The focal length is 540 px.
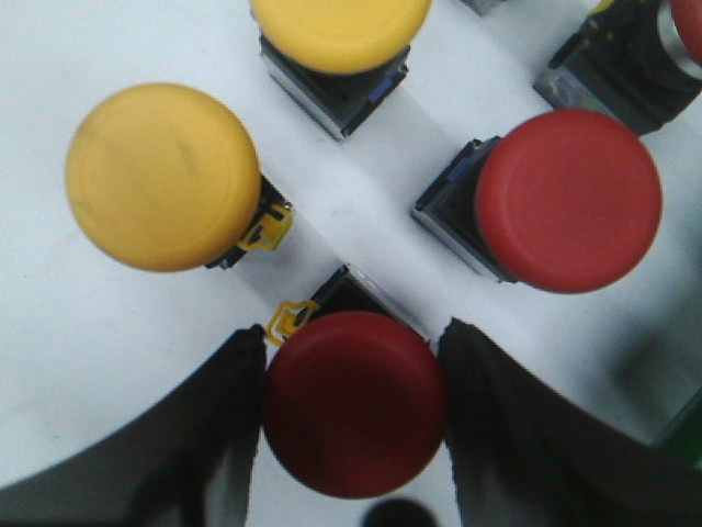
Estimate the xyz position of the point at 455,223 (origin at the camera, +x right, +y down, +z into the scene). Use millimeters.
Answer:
(29, -4, 149)

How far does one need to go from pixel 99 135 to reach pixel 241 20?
0.302ft

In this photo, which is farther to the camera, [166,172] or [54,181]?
[54,181]

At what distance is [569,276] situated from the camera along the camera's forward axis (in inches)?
4.32

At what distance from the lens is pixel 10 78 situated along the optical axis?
0.177m

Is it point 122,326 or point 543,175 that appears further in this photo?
point 122,326

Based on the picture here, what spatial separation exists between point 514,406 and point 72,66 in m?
0.171

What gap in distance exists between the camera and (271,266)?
0.182 m

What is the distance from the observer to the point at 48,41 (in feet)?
0.583

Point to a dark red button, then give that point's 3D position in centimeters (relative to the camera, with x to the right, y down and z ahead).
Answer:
(353, 401), at (0.0, 3.3, 10.9)

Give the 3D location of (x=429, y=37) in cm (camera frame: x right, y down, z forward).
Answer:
(2.6, -6.9, 18.4)

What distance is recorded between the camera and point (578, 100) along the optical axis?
171 millimetres

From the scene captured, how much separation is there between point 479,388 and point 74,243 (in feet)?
0.468

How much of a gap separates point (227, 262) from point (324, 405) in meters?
0.066

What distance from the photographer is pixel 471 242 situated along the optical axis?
0.493 ft

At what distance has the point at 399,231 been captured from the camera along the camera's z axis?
184 millimetres

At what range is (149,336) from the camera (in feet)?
0.591

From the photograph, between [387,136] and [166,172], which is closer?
[166,172]
